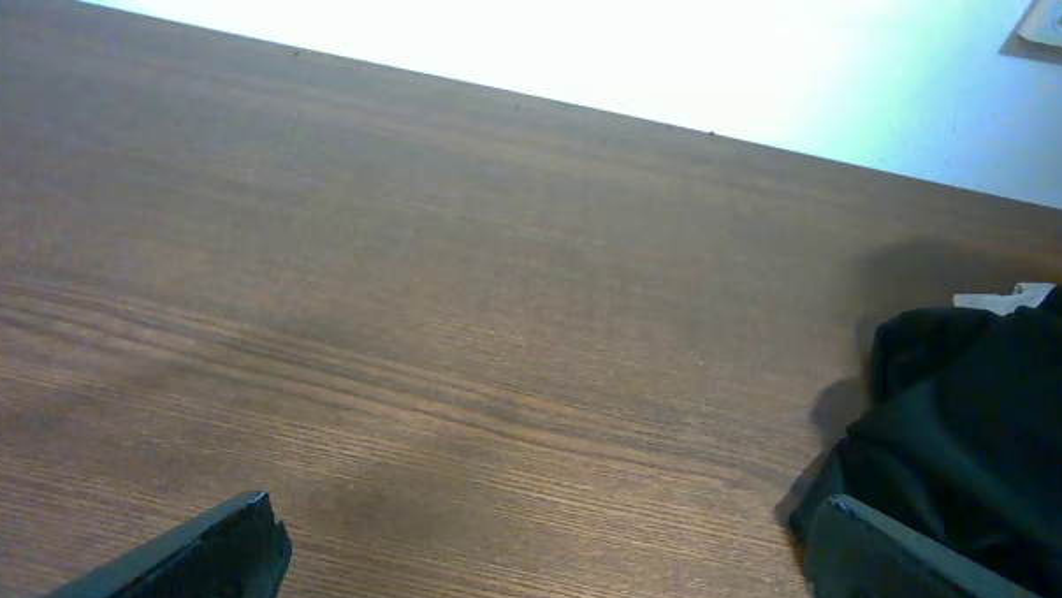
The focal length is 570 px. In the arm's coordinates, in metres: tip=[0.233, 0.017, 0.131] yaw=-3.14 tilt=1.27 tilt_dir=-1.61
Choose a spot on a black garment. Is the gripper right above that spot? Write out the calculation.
Black garment: at (1006, 414)
Spot straight below the gripper: below the image
Error right in the image ~ 0.221 m
Error up in the image ~ 0.115 m
Image right, in the arm's axes = (cos(yaw), sin(yaw)) = (cos(-3.14), sin(-3.14)) = (-1.000, -0.002)
Image up, in the arm's axes = (-sin(yaw), cos(yaw)) = (0.002, -1.000)
Move = error right * image right + error up * image up = 0.221 * (-1.000, -0.002) + 0.115 * (0.002, -1.000) = (-0.221, -0.115) m
Goal = tip + move = (0.233, 0.017) + (-0.221, -0.115) = (0.012, -0.098) m
Length of the move = sqrt((-0.221)**2 + (-0.115)**2) = 0.249 m
Lined up (within 0.02 m)? 0.249 >= 0.02, so no
